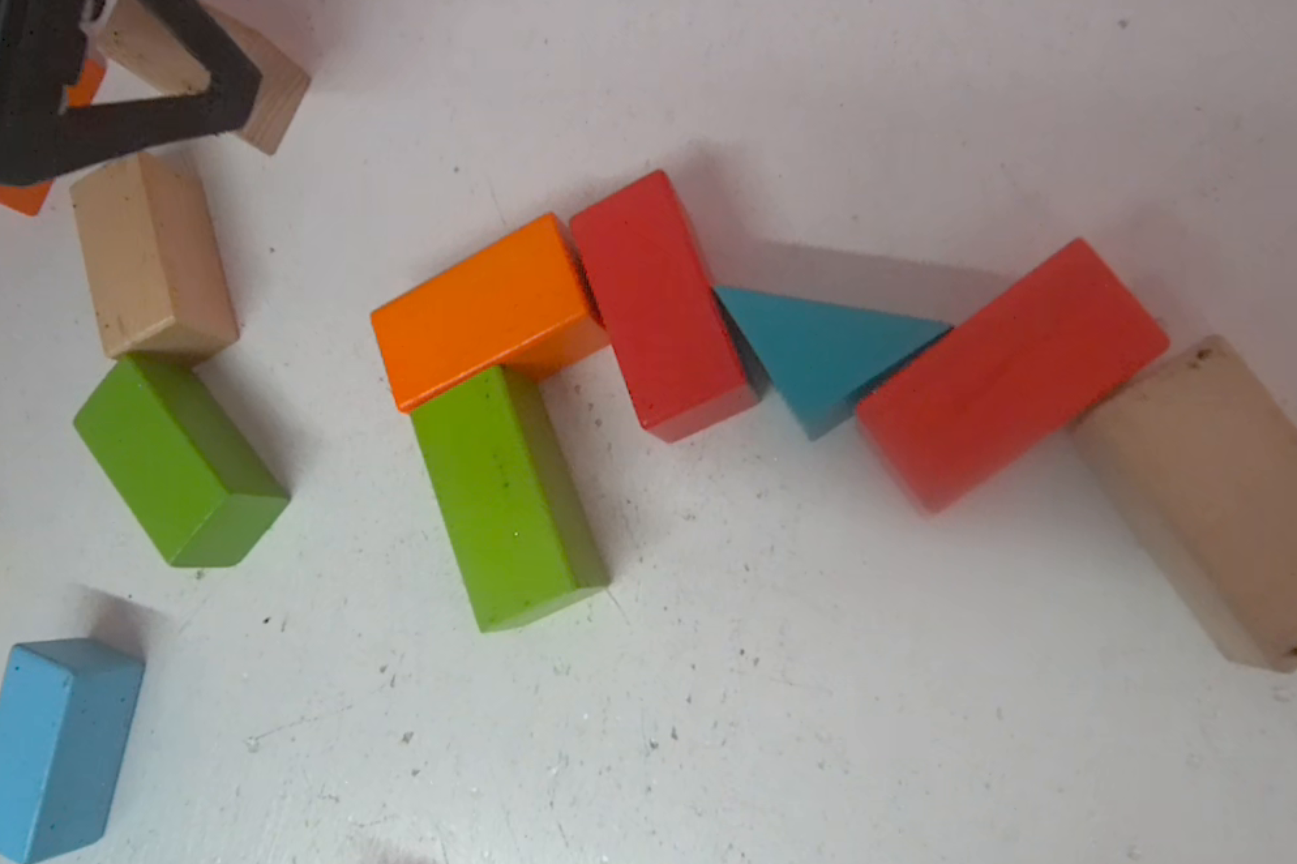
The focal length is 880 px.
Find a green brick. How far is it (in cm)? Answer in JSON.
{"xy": [529, 561], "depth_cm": 22.6}
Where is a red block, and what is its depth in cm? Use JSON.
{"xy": [1060, 338], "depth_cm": 19.3}
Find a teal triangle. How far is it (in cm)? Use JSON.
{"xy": [825, 349], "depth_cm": 21.0}
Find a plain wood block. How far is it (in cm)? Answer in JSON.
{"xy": [1242, 512], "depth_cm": 17.9}
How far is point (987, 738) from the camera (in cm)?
21.7
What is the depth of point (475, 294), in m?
0.242
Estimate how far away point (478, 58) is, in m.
0.285
